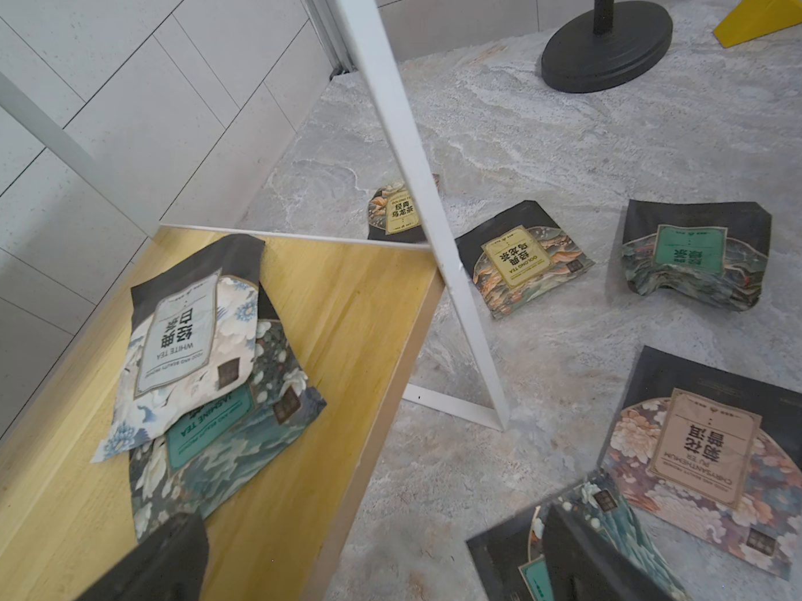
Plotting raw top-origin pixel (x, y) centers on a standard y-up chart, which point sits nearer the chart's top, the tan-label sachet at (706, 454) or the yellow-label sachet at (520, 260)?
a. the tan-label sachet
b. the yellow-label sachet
a. the tan-label sachet

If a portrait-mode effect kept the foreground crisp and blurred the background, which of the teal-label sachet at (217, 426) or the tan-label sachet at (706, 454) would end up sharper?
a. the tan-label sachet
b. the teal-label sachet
b. the teal-label sachet

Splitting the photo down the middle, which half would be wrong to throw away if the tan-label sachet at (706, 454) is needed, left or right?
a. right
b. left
a. right

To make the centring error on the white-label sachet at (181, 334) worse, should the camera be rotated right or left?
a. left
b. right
b. right

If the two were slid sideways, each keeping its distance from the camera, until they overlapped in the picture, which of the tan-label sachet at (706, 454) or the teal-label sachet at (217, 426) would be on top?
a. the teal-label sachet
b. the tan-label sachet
a. the teal-label sachet

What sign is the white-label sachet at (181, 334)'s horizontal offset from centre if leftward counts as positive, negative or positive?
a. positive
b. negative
a. positive

